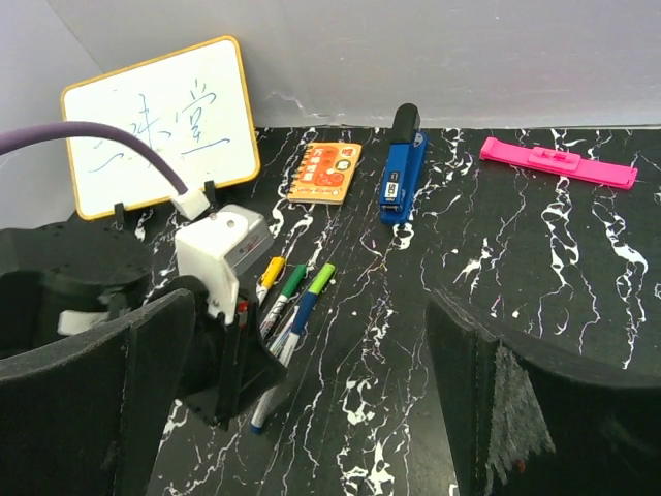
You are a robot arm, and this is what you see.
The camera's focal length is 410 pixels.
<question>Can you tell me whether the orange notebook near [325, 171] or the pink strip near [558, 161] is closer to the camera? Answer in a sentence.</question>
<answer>Of the orange notebook near [325, 171] and the pink strip near [558, 161], the shallower in depth is the pink strip.</answer>
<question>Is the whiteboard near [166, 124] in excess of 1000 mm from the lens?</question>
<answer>no</answer>
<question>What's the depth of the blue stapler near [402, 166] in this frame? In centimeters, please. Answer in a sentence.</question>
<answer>The range from the camera to the blue stapler near [402, 166] is 46.5 cm.</answer>
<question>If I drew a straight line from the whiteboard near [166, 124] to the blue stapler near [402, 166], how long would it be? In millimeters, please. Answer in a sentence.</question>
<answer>Between the whiteboard near [166, 124] and the blue stapler near [402, 166], the distance is 354 mm.</answer>
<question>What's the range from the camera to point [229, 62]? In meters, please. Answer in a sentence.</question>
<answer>Point [229, 62] lies at roughly 0.569 m from the camera.</answer>
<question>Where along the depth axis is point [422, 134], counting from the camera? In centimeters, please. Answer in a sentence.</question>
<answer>The depth of point [422, 134] is 53.4 cm.</answer>
